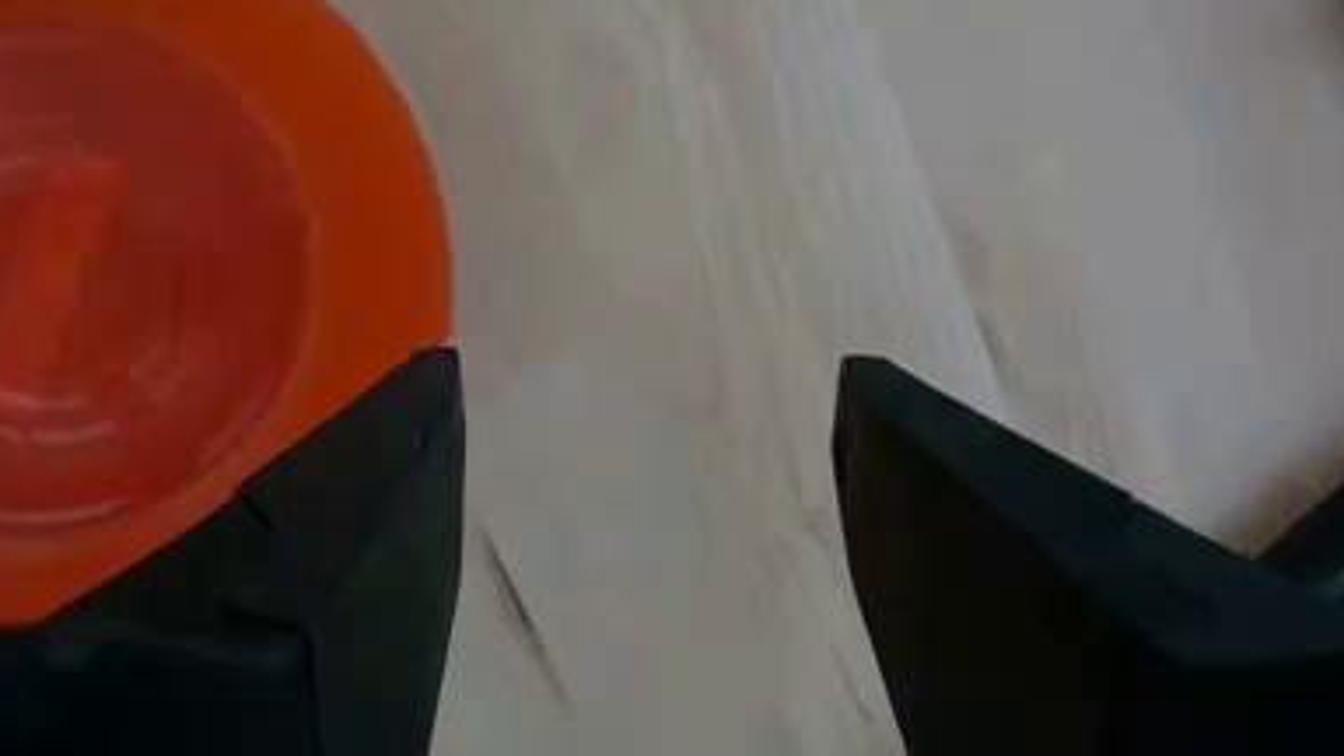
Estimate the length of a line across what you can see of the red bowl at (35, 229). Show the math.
Actual size ≈ 8.8 cm
Endpoints: (35, 29), (35, 537)
Apparent size = 537 - 29 = 508 px
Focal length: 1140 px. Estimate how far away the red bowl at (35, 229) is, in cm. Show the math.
Distance from the camera = focal length * actual size / apparent size = 1140 * 8.8 / 508 = 19.7 cm
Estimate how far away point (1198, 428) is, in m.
0.309
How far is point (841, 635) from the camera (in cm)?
26.9
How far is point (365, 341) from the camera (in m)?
0.201
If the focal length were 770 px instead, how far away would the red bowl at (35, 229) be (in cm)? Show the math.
Distance from the camera = focal length * actual size / apparent size = 770 * 8.8 / 508 = 13.3 cm
